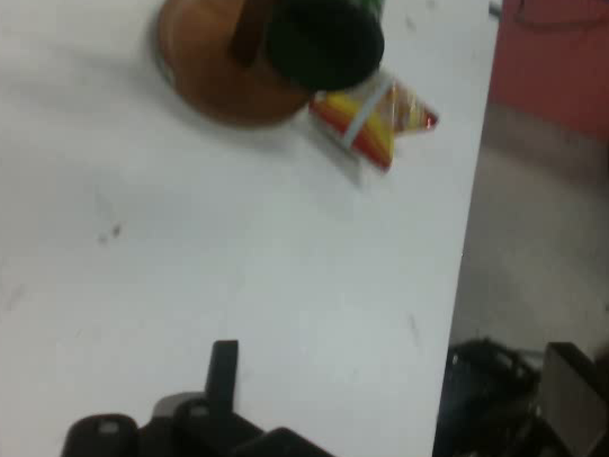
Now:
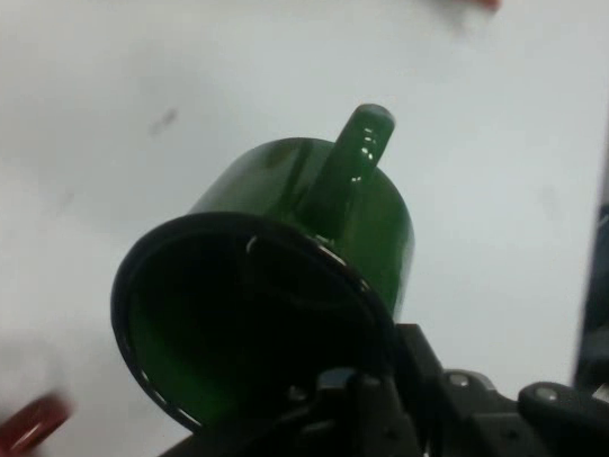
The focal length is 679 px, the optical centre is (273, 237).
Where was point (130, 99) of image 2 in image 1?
[82, 213]
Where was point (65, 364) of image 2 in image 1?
[0, 449]
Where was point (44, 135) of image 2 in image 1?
[1, 238]
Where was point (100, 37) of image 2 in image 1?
[60, 159]
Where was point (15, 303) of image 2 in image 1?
out of view
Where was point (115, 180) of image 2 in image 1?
[62, 282]
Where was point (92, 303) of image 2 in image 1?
[31, 392]
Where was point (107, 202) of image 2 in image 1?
[53, 300]
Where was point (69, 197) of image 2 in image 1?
[18, 294]
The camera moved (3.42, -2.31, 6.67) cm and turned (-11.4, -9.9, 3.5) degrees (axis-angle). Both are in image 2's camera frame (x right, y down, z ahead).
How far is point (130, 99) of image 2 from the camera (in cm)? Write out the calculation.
Same point in image 1: (82, 213)
Lens distortion: small
Corrected for the turn = (82, 213) rotated by (11.4, 9.9, -3.5) degrees = (196, 86)
Parallax in x = 196 - 130 = 66 px
Pixels from centre = 196 - 273 = -77 px
Depth = (focal length · move right - pixels from centre · move ahead) / parallax = (679 · 3.42 - (-77) · 6.67) / 66 = (2322.18 - (-513.59)) / 66 = 2835.77 / 66 = 43.0 cm
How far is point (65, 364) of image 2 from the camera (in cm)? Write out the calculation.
Same point in image 1: (0, 449)
Lens distortion: small
Corrected for the turn = (0, 449) rotated by (11.4, 9.9, -3.5) degrees = (145, 312)
Parallax in x = 145 - 65 = 80 px
Pixels from centre = 145 - 273 = -128 px
Depth = (focal length · move right - pixels from centre · move ahead) / parallax = (679 · 3.42 - (-128) · 6.67) / 80 = (2322.18 - (-853.76)) / 80 = 3175.94 / 80 = 39.7 cm
